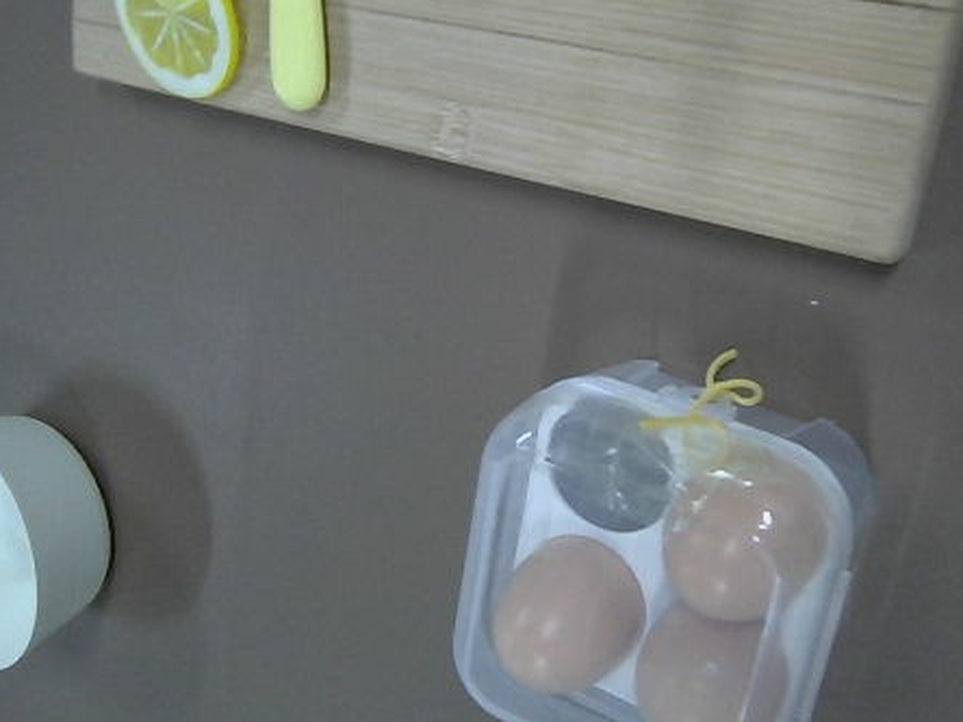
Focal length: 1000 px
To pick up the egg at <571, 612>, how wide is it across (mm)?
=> 45mm
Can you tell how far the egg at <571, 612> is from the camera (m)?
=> 0.291m
